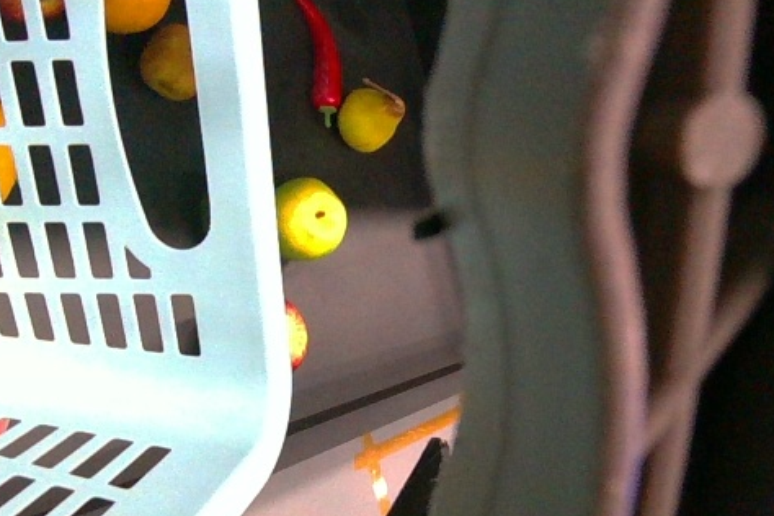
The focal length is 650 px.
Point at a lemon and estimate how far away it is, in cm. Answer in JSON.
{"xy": [312, 213], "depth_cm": 59.1}
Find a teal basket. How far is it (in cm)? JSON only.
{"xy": [95, 371], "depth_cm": 25.8}
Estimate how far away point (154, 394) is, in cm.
24.6
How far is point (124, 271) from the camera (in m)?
0.268
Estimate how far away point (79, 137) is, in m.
0.230
